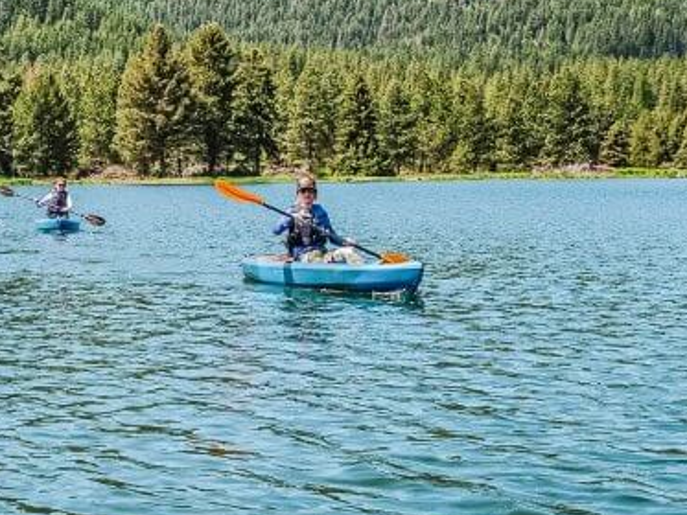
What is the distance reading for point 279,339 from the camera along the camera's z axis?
32984 millimetres

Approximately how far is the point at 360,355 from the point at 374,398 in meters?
5.31

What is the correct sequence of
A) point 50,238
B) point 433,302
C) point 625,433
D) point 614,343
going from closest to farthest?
1. point 625,433
2. point 614,343
3. point 433,302
4. point 50,238

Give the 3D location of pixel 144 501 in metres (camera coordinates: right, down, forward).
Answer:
(-2.63, 3.22, 17.84)

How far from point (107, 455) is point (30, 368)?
8474 mm

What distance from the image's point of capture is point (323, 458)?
67.5 feet

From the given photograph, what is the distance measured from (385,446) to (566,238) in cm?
5107

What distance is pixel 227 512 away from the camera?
17422 millimetres

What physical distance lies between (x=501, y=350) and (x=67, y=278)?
20727 mm

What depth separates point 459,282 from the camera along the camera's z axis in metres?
47.7

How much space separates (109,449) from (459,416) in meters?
6.35

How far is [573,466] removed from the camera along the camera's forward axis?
20494 mm

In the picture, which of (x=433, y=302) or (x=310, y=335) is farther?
(x=433, y=302)

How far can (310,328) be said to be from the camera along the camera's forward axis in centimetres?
3507

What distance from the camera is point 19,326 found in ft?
115

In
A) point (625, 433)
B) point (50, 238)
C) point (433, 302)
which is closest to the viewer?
point (625, 433)

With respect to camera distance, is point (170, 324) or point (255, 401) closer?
point (255, 401)

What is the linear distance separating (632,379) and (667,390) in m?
1.17

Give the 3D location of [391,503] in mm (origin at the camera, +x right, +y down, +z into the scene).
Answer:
(564, 3171, 18148)

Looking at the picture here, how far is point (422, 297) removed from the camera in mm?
42658

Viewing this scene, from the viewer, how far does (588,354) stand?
31.4 meters

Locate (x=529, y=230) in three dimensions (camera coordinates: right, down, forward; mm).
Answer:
(9977, -1550, 76937)
